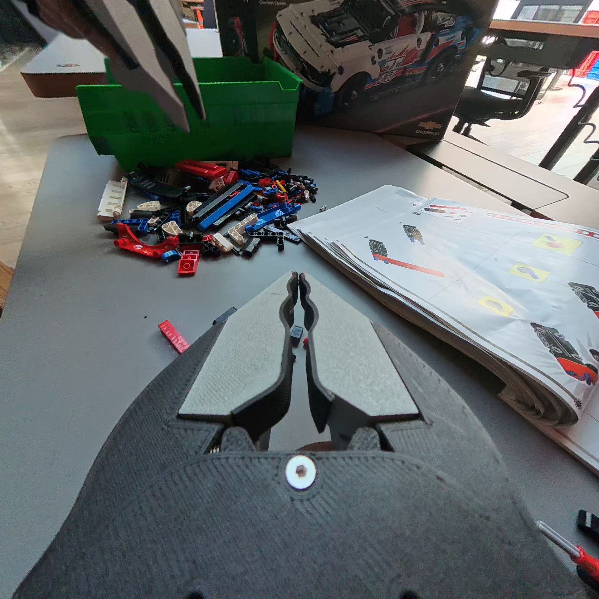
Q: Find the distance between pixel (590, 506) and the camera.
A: About 6 in from the camera.
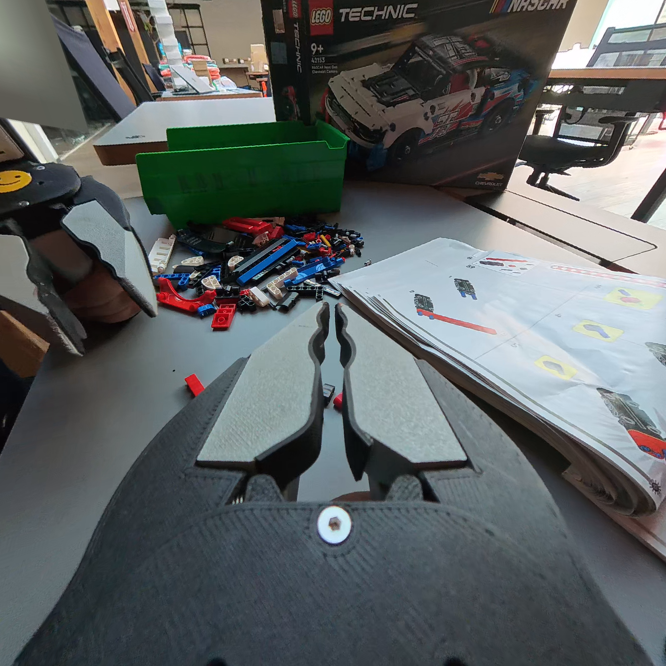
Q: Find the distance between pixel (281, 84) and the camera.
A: About 20 in from the camera.
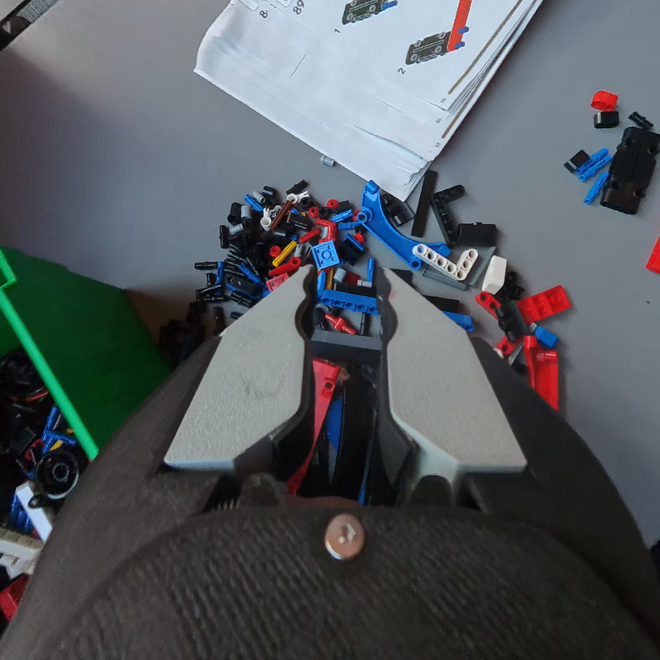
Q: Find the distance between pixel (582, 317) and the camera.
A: About 9 in from the camera.
